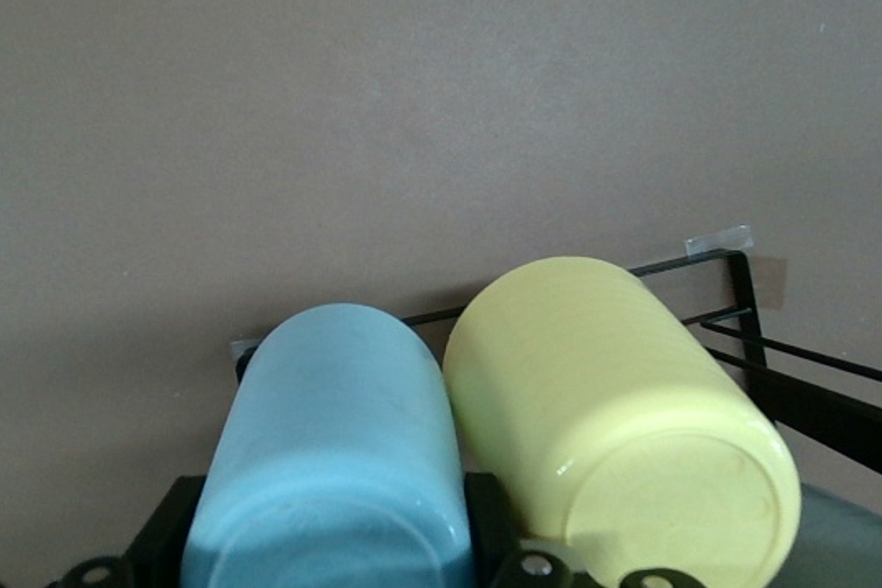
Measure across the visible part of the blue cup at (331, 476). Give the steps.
Physical size: about 5.6 cm
Endpoints: (208, 476), (463, 476)
Apparent size = 463 - 208 = 255 px
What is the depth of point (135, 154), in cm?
27.5
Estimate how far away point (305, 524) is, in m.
0.122
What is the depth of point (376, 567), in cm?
12.3
